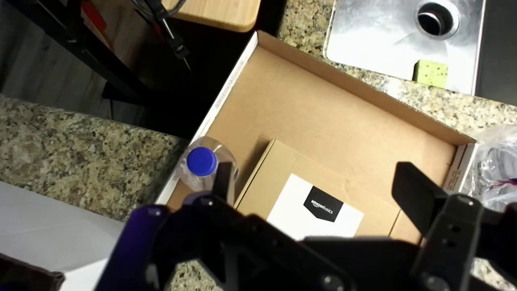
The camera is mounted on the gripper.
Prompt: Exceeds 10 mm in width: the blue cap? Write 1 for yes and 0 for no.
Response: 1

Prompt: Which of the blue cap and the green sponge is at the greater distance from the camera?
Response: The green sponge sits farther back.

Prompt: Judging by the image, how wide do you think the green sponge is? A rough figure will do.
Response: It's about 60 mm across.

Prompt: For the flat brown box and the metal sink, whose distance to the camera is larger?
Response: The metal sink is the more distant one.

